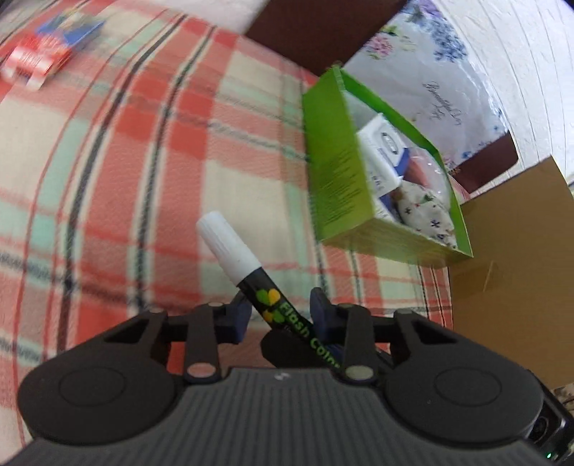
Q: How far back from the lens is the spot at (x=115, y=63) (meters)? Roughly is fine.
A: Estimated at 0.18 meters.
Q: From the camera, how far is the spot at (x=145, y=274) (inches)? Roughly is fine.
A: 6 inches or so.
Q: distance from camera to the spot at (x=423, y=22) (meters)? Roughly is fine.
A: The spot at (x=423, y=22) sits about 0.29 meters away.
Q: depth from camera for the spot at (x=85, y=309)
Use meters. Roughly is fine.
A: 0.12 meters or so.
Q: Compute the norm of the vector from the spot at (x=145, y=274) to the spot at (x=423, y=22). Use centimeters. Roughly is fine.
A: I get 50 centimeters.
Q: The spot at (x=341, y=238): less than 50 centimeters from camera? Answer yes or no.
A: Yes.
